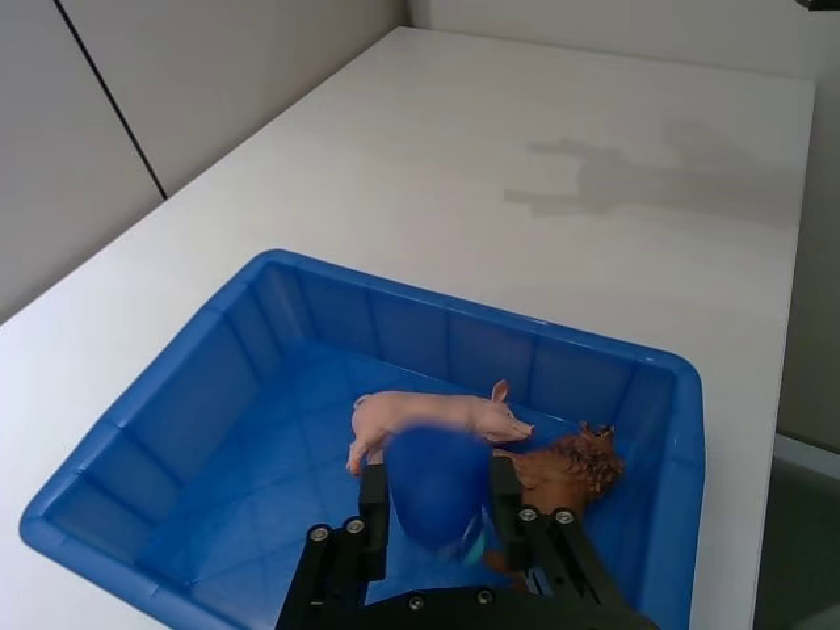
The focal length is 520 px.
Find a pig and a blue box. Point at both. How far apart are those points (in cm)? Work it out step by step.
Pig: at (383, 414), depth ≈ 27.0 cm
Blue box: at (181, 505), depth ≈ 26.6 cm
Offset in the image plane ≈ 11.5 cm
Depth offset = 27.0 - 26.6 = 0.4 cm
Total distance = sqrt(offset in the image plane^2 + depth offset^2) = sqrt(11.5^2 + 0.4^2) = 11.5 cm
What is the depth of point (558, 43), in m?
0.624
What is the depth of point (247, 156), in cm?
49.6
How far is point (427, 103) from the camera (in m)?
0.553
